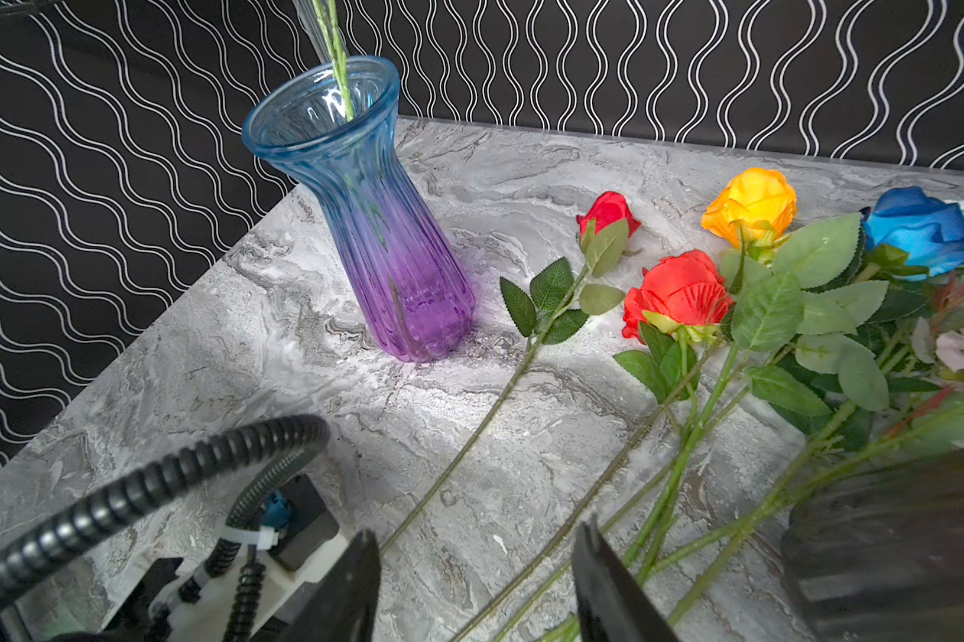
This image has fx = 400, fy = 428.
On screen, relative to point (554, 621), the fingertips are higher.
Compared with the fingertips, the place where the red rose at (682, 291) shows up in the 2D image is higher.
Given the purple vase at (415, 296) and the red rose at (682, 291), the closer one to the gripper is the purple vase.
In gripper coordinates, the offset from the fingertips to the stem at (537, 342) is 6.0 cm to the right, 8.8 cm down and 25.1 cm forward.
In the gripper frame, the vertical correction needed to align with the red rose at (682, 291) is 3.0 cm down.
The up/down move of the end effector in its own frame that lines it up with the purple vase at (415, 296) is 3.8 cm down.
